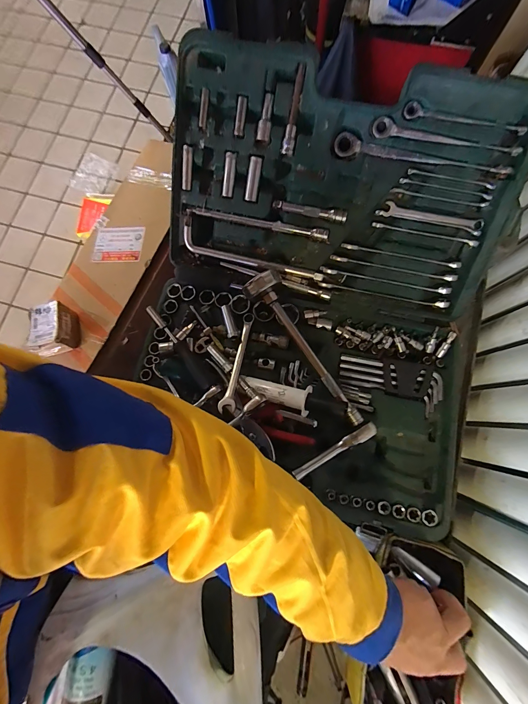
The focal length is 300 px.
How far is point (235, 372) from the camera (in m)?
0.481
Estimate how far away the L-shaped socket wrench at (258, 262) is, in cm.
53.0
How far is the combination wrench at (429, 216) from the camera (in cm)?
47.7
